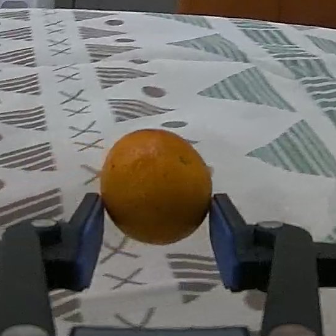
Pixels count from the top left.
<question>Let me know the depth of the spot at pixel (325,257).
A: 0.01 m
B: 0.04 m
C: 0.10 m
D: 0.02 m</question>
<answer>C</answer>
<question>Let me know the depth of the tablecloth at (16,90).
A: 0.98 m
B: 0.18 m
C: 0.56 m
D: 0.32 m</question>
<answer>D</answer>
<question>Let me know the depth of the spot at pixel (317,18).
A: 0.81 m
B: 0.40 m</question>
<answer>A</answer>
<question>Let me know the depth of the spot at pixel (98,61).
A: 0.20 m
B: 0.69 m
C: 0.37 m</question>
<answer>C</answer>
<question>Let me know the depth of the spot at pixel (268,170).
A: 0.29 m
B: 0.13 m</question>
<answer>A</answer>
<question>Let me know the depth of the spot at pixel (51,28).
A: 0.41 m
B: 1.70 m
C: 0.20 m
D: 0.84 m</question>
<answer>A</answer>
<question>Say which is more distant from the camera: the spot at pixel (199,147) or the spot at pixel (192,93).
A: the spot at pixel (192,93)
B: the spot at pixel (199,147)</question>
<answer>A</answer>
